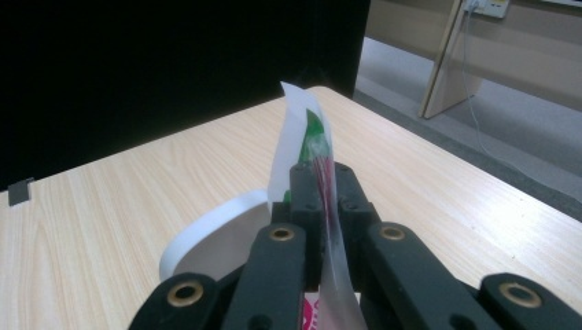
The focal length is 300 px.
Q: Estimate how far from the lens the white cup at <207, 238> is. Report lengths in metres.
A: 0.129 metres
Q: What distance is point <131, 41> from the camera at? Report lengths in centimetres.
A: 71.2 centimetres
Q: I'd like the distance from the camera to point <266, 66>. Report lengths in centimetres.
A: 103.0 centimetres
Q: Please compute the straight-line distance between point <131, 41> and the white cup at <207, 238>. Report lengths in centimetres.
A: 75.3 centimetres
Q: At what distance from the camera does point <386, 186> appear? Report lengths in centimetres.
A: 41.2 centimetres
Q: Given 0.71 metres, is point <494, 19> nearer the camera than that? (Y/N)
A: N
